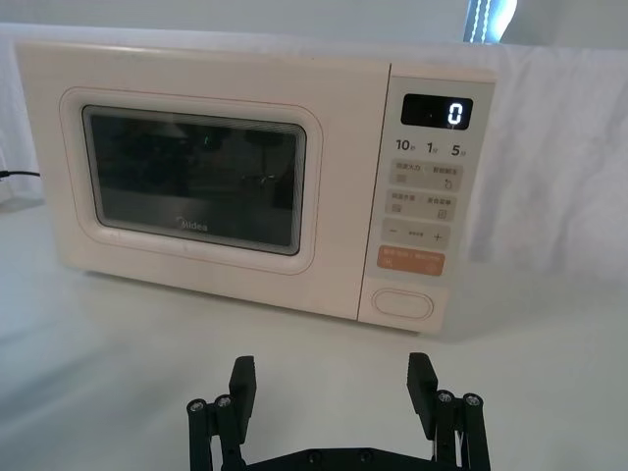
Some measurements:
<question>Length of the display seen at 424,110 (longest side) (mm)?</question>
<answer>51</answer>
